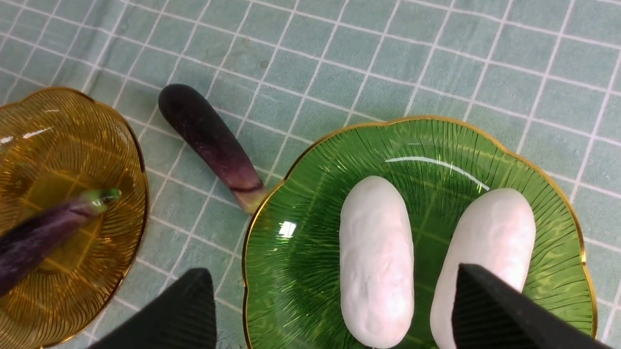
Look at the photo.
1. Between the spot at (468, 336) and the spot at (261, 312), how much farther out is the latter?
About 245 millimetres.
2. Depth to the spot at (548, 129), please.
364 millimetres from the camera.
3. Find the real distance, not the image one, between the spot at (190, 248) and the spot at (468, 336).
The distance is about 341 millimetres.
4. how far away is the spot at (190, 248) from the camera in this shot
About 412 millimetres from the camera.
5. From the viewpoint of this shot, is the spot at (156, 287) under 900 millimetres away?
Yes.
6. What's the depth of the spot at (608, 288) in this frame?
324 millimetres or so.
7. please estimate depth for the spot at (357, 32)
Roughly 430 millimetres from the viewpoint.
